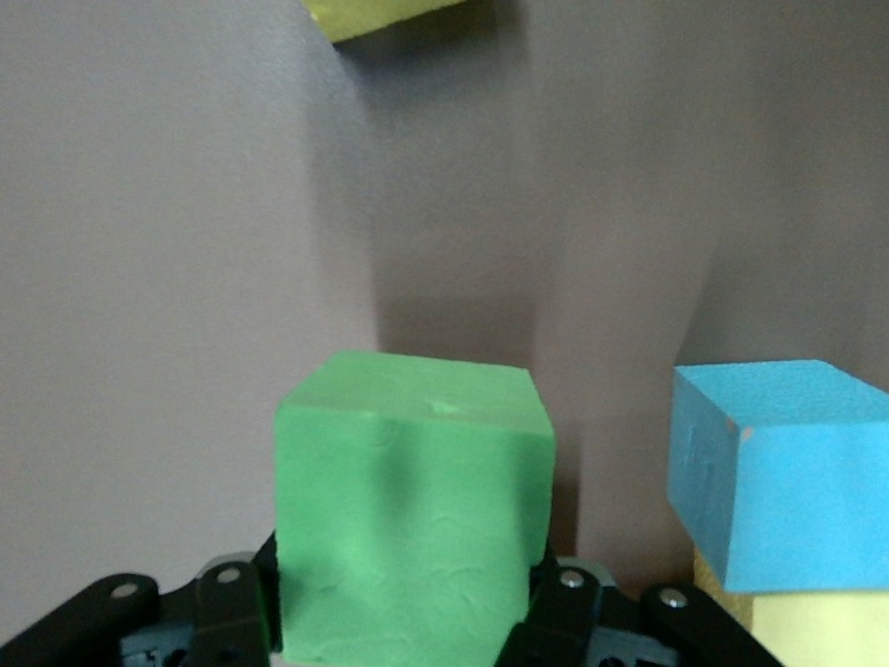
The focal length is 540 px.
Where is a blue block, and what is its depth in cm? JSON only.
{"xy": [779, 485], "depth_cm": 16.9}
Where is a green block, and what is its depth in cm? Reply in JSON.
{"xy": [414, 462], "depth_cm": 11.5}
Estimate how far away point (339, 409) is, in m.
0.114
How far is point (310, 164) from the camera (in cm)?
19.4
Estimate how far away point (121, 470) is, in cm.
22.5
